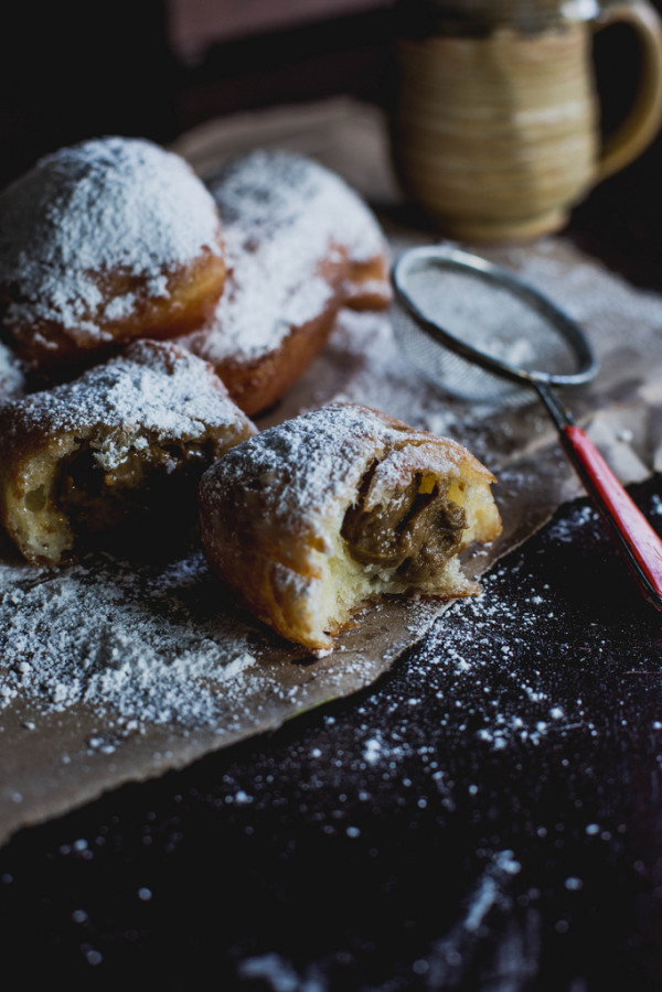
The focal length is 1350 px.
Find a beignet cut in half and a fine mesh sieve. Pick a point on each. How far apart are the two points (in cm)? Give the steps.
Beignet cut in half: pixel (343, 518), depth ≈ 31.4 cm
Fine mesh sieve: pixel (483, 327), depth ≈ 43.9 cm
Offset across the image ≈ 7.6 cm
Depth offset = 43.9 - 31.4 = 12.5 cm
Total distance = √(offset across the image² + depth offset²) = √(7.6² + 12.5²) = 14.6 cm
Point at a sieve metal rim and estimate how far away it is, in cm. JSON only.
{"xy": [513, 287], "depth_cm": 44.1}
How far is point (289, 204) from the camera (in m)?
0.409
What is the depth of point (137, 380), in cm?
34.2
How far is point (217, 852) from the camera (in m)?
0.276
